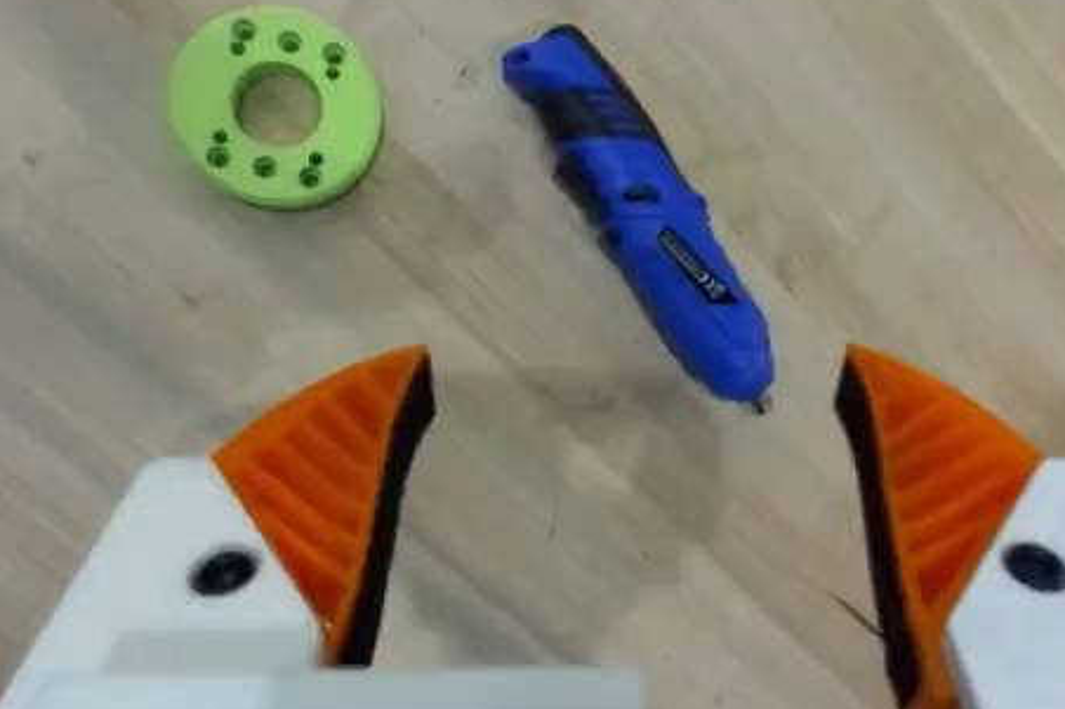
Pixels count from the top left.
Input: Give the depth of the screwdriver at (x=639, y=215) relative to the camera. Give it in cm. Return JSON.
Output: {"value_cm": 40.4}
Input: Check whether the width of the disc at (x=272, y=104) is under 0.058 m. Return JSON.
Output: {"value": false}
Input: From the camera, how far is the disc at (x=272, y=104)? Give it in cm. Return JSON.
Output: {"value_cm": 39.3}
